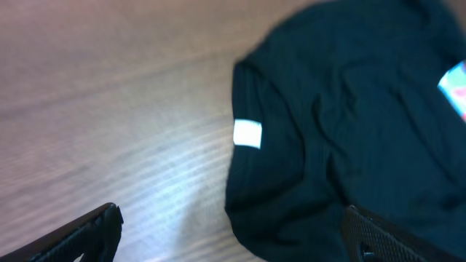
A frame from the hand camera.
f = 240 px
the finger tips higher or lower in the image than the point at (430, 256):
higher
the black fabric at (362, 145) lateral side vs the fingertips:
right
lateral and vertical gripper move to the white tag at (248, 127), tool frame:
right by 20 millimetres and down by 42 millimetres
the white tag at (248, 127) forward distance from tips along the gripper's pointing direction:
184 millimetres
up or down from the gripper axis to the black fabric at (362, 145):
down
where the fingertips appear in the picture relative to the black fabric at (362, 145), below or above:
below
